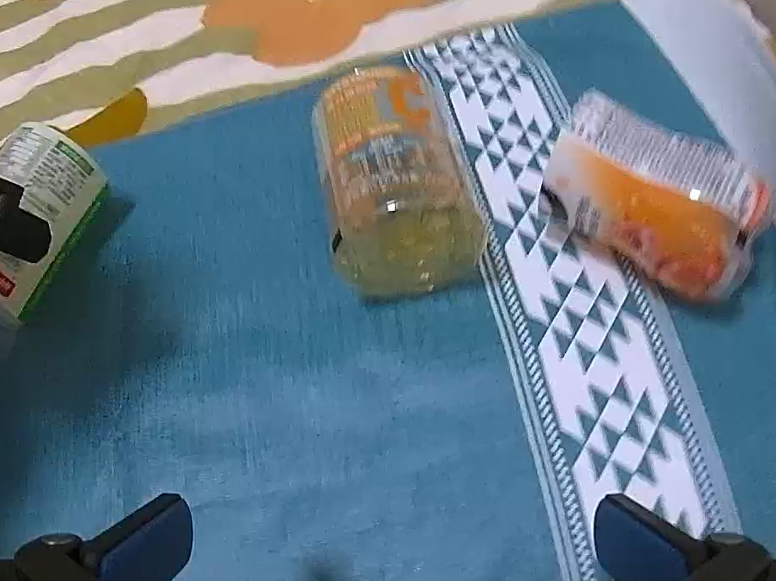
Ignore everything else; how wide is the yellow bottle (centimetres)? A rough figure will do. Tell me briefly.
Answer: About 5 centimetres across.
How far does the yellow bottle lie from the point of view of this shot (centimetres)? A rough figure will do. Tell me briefly.
Answer: Maybe 22 centimetres.
